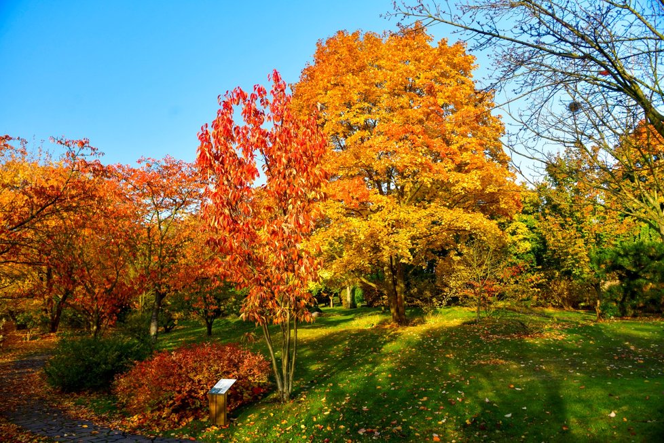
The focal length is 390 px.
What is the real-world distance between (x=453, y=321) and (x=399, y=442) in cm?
1337

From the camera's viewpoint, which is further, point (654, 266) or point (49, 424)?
point (654, 266)

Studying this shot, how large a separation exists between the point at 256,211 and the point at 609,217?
2043 cm

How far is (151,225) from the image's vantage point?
17031 mm

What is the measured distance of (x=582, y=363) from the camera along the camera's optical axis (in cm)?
1042

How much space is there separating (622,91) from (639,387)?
6376 mm

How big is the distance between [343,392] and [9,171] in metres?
23.6

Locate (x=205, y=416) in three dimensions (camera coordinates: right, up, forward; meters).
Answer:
(-2.79, -4.29, 8.61)

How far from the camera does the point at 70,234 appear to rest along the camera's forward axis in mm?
11867

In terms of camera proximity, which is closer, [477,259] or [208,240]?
[208,240]

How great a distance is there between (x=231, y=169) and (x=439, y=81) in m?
12.4

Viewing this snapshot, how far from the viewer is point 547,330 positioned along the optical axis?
1505 cm

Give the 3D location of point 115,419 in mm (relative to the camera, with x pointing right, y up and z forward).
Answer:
(-4934, -4516, 8906)

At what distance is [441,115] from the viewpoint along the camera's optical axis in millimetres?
16094

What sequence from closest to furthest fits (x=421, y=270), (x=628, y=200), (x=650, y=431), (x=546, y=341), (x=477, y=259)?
1. (x=650, y=431)
2. (x=628, y=200)
3. (x=546, y=341)
4. (x=477, y=259)
5. (x=421, y=270)

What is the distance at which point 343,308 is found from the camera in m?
36.6

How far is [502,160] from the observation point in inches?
741

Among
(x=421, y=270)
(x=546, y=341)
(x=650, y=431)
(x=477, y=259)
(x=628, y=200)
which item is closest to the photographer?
(x=650, y=431)

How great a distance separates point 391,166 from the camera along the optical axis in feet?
52.1

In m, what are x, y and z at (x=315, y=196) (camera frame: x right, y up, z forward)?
(-0.35, 0.53, 8.28)

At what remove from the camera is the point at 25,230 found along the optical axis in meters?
9.77

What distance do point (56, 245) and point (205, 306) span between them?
1250 centimetres

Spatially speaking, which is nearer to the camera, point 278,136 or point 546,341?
point 278,136
